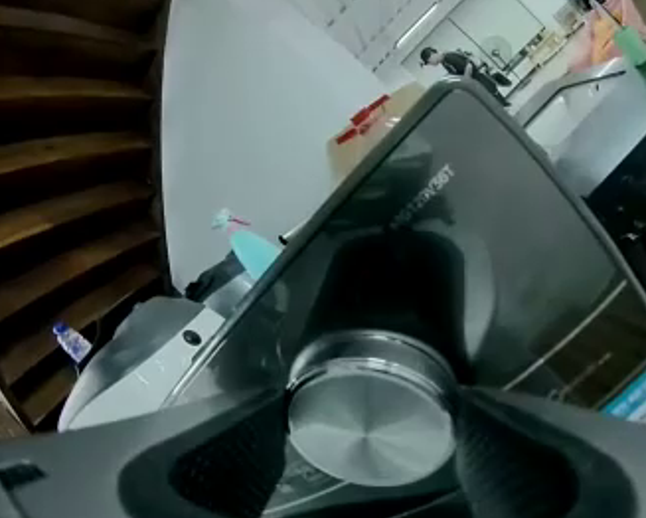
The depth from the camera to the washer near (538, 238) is 8 centimeters.
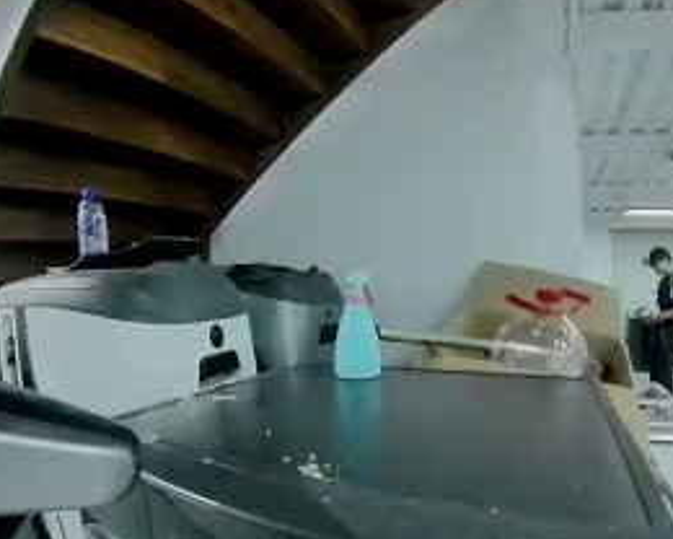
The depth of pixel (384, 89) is 177 centimeters.
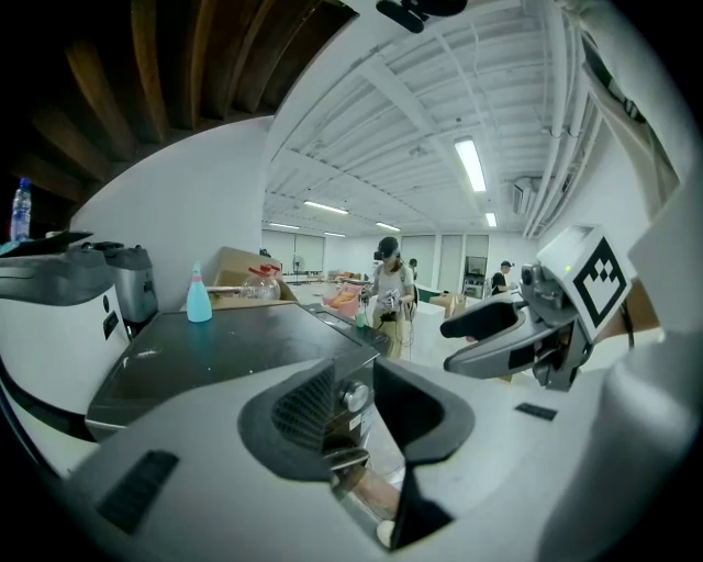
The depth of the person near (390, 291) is 151 centimeters.
